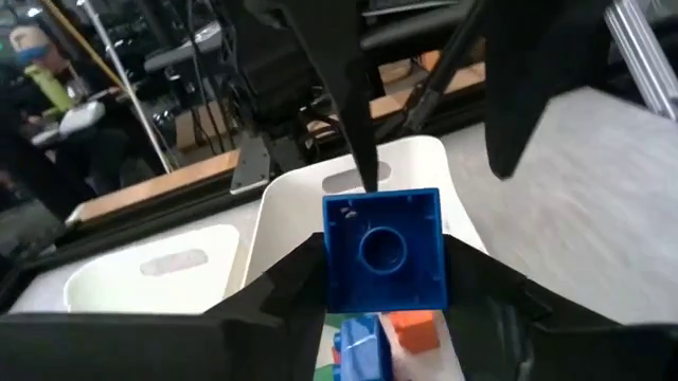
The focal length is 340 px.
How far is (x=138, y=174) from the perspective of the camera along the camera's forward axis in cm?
202.2

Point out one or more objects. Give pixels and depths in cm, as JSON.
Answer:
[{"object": "small blue cube", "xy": [381, 249], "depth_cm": 9.9}]

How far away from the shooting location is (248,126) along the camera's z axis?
0.37 m

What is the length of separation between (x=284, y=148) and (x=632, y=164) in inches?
12.92

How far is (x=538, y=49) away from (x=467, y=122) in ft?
1.00

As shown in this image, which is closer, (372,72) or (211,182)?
(211,182)

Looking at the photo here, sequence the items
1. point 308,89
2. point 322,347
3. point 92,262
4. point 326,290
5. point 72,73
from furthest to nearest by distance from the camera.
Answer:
point 72,73 → point 308,89 → point 92,262 → point 322,347 → point 326,290

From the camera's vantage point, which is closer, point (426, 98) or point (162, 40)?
point (426, 98)

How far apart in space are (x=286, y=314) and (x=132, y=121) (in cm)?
220.4

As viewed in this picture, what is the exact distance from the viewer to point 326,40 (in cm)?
10.1

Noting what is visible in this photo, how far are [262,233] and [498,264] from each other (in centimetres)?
17.5

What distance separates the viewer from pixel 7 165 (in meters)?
1.38

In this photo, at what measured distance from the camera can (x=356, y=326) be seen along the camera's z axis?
17.4 cm

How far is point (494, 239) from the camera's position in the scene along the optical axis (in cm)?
26.4

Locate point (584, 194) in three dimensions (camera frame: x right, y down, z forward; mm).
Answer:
(194, 0, 273)

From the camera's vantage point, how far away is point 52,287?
393mm

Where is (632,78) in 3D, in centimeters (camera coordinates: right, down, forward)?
(30.0, -11.9, 35.0)

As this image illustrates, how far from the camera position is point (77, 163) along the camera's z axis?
1757 millimetres
